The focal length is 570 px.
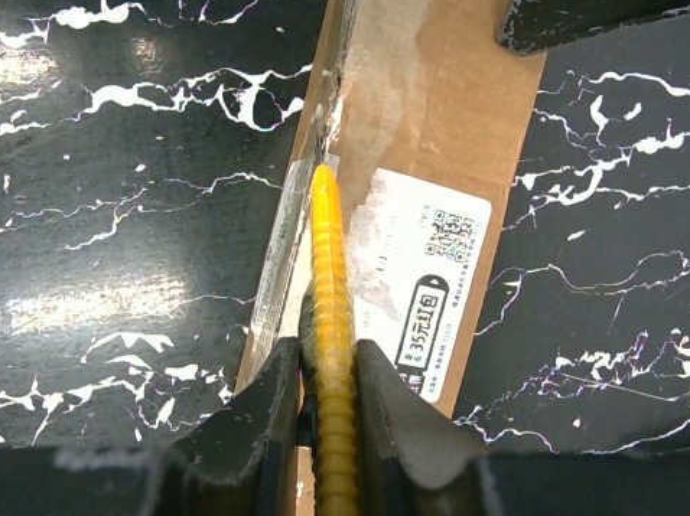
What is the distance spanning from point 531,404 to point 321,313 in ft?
0.676

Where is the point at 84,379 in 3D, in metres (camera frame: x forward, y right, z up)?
(0.248, -0.117, -0.055)

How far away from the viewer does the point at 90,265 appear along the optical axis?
9.60 inches

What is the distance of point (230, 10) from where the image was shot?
24.5 cm

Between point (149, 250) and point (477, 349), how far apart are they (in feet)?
0.547

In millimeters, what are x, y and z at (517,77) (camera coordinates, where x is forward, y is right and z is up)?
(200, 60, 63)

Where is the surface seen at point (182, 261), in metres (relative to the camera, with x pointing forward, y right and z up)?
(0.252, -0.073, -0.002)

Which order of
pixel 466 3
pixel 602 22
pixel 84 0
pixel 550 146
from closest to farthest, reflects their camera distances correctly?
pixel 602 22 → pixel 466 3 → pixel 84 0 → pixel 550 146

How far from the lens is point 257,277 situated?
0.260 m

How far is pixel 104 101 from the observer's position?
0.781 feet

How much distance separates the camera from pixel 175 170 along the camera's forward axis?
0.247 metres

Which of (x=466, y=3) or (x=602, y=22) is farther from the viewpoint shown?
(x=466, y=3)

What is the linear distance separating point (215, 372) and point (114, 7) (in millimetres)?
164

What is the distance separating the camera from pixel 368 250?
0.193 metres

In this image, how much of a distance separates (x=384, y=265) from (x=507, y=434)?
15.6 centimetres

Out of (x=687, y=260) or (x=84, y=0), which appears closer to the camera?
(x=84, y=0)

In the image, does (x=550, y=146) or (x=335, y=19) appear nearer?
(x=335, y=19)

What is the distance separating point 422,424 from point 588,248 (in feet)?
0.793

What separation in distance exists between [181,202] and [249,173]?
0.033 metres

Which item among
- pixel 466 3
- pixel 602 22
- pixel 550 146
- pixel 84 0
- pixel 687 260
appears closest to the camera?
pixel 602 22

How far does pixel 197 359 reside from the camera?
25.8 cm

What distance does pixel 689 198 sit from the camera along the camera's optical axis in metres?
0.306

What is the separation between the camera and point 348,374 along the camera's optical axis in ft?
0.399
